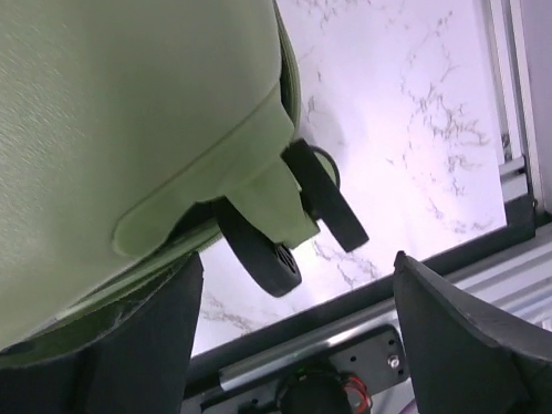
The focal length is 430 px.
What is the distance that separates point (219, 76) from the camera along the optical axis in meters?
0.12

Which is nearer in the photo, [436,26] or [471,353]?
[471,353]

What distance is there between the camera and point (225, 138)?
0.13 m

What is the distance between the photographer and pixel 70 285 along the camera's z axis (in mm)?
136

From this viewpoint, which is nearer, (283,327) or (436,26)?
(436,26)

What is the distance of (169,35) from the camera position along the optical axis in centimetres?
11.6

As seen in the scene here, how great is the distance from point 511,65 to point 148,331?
396 millimetres

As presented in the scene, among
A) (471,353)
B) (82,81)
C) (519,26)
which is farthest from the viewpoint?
(519,26)

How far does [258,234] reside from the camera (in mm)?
164

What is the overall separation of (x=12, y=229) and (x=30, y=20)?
0.176 feet

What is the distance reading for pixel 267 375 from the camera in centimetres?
40.5

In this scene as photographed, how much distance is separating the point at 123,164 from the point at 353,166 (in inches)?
10.03

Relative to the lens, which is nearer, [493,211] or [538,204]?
[493,211]

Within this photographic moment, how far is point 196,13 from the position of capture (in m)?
0.12

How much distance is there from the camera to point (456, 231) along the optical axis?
0.39 meters

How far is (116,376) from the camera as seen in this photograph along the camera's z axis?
3.34 inches

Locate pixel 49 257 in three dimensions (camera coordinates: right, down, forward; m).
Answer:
(-0.064, 0.014, 0.126)

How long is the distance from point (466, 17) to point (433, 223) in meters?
0.17

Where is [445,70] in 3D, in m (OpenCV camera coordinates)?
(0.136, -0.109, 0.337)

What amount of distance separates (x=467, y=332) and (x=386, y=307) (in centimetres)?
34.2

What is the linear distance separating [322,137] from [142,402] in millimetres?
271

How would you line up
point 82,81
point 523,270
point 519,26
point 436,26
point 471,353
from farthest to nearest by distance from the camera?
1. point 523,270
2. point 519,26
3. point 436,26
4. point 82,81
5. point 471,353

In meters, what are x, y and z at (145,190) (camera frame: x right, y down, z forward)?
(-0.038, -0.005, 0.128)
